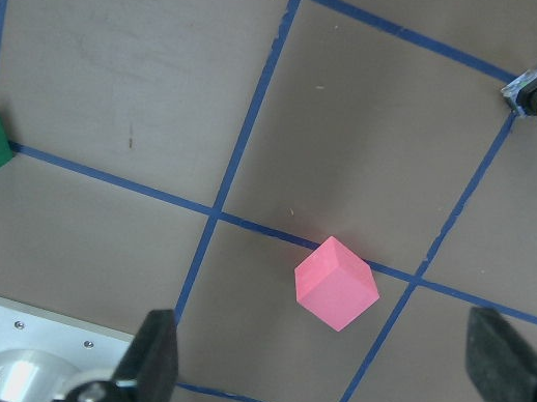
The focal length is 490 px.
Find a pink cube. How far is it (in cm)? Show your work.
Pixel: (336, 287)
Opposite edges: (307, 258), (362, 312)
Size in the image = √((362 − 307)² + (312 − 258)²) = 77 px
Physical size ≈ 7.9 cm
Distance = focal length × physical size ÷ size in the image = 490 × 7.9 ÷ 77 = 50.3 cm
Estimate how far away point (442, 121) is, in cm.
47.5
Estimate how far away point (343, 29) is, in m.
0.437
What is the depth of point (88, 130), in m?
0.469
